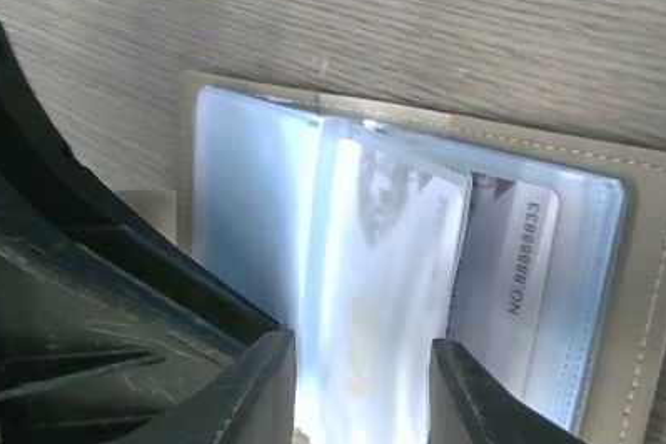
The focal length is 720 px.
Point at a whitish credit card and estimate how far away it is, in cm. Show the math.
Location: (504, 252)
Edges: (457, 277), (541, 292)
Apparent size = sqrt((541 - 457)**2 + (292 - 277)**2) = 85 px
Real size ~ 2.0 cm
Distance from the camera = focal length * real size / apparent size = 720 * 2.0 / 85 = 16.9 cm
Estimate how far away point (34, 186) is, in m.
0.18
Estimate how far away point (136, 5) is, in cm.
24.2
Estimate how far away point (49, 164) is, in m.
0.18
